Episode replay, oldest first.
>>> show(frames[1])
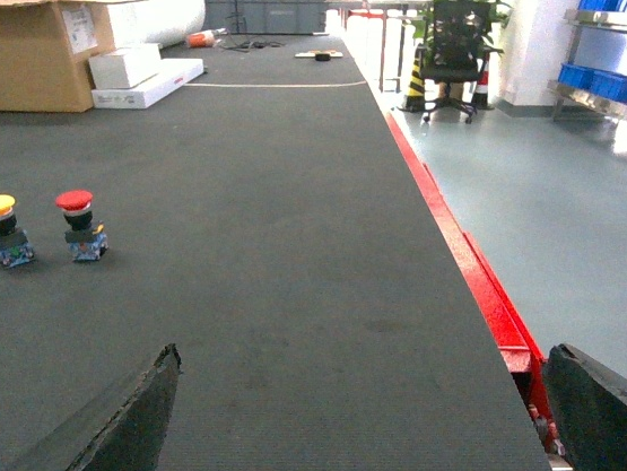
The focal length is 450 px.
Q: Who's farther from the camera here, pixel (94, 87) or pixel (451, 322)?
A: pixel (94, 87)
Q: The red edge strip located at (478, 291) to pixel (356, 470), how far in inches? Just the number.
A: 10.2
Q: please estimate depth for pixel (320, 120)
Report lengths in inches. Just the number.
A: 43.1
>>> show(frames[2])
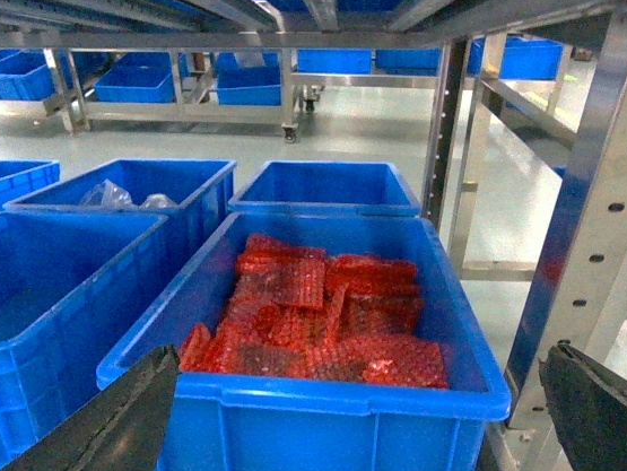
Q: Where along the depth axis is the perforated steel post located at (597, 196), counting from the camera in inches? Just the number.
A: 14.4
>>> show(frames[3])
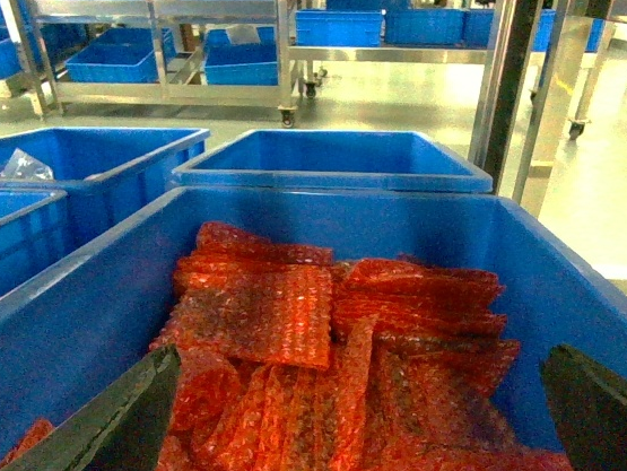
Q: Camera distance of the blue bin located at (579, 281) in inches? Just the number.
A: 11.3
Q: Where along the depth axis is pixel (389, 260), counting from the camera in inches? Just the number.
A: 15.9
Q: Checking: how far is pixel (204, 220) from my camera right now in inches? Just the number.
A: 19.5
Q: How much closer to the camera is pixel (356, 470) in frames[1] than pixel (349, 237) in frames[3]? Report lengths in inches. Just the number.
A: 7.5
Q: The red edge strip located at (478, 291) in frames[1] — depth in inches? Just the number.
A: 19.3
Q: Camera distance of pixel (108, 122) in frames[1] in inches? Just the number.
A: 42.5
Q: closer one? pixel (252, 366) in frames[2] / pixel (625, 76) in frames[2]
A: pixel (625, 76) in frames[2]
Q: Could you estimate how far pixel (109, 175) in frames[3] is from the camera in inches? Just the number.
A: 21.7
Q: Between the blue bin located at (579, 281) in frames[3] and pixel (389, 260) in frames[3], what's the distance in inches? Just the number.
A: 6.2
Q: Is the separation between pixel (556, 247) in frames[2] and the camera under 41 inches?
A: Yes
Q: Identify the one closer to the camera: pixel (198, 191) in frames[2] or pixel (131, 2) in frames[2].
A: pixel (131, 2) in frames[2]
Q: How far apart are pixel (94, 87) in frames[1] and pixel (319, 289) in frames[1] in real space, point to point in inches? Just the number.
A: 39.5
